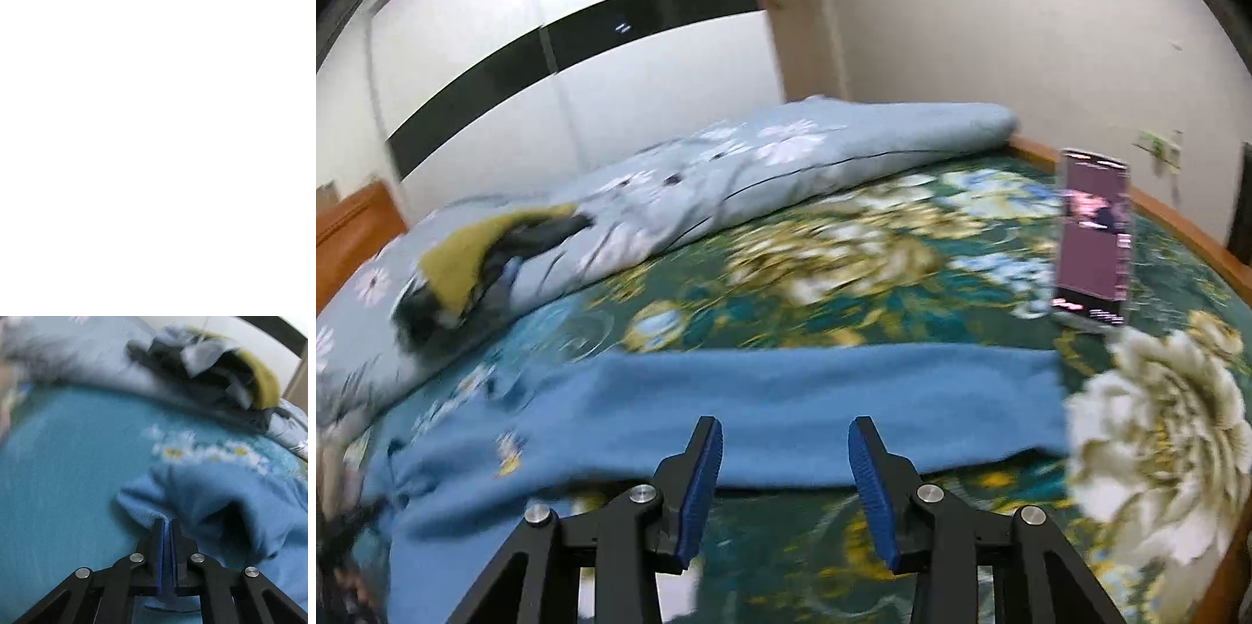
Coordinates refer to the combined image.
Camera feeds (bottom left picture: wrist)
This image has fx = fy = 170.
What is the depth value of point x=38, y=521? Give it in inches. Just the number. 4.9
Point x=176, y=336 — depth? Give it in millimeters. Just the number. 341
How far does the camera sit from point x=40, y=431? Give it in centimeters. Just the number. 20.4
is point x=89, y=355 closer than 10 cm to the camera no
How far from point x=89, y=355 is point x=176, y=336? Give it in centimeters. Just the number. 21.6
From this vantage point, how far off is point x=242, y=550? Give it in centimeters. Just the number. 14.2
